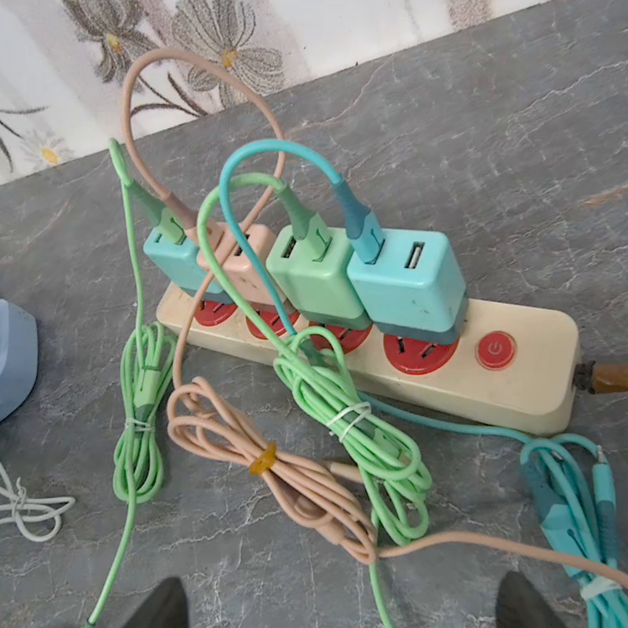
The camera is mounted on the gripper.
The depth of the teal adapter at column 411, row 288 is 18.7 cm.
A string stretched from the beige power strip at column 516, row 393 to the teal adapter at column 411, row 288 would measure 6.1 cm.
The true width of the teal adapter at column 411, row 288 is 5.2 cm.
